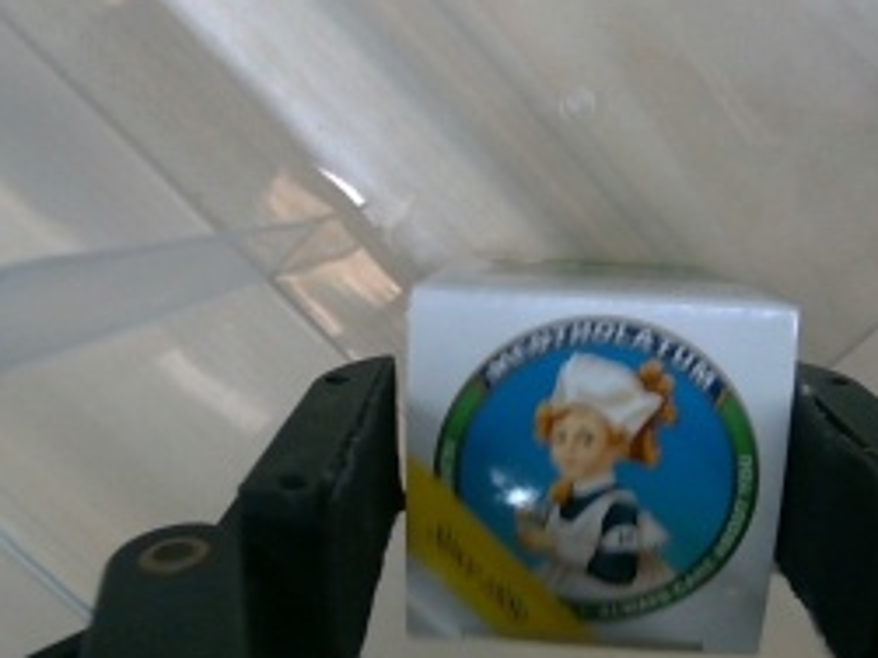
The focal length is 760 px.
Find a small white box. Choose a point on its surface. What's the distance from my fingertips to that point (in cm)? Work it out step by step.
Where the fingertips would meet: pixel (573, 414), depth ≈ 11.2 cm
Small white box: pixel (596, 327), depth ≈ 7.3 cm
Ahead = object depth − fingertip depth = 7.3 − 11.2 = -3.9 cm
Right of the fingertips ≈ -0.1 cm
Down from the fingertips ≈ -1.1 cm
Distance = √(ahead² + right² + down²) = √((-3.9)² + (-0.1)² + (-1.1)²) = 4.1 cm
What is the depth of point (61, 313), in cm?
15.9
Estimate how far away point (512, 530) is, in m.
0.077
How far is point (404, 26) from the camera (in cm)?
14.2
